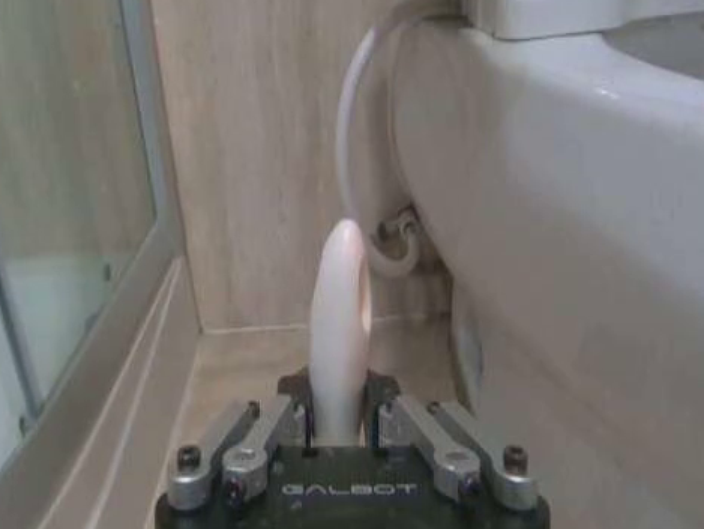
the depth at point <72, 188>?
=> It's roughly 58.3 cm from the lens.
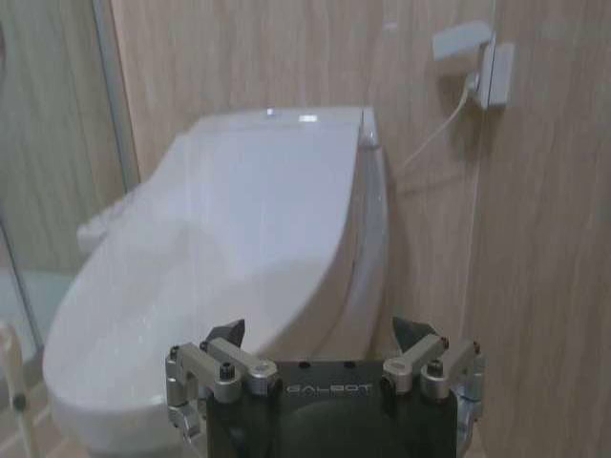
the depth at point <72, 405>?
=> It's roughly 26.8 cm from the lens.
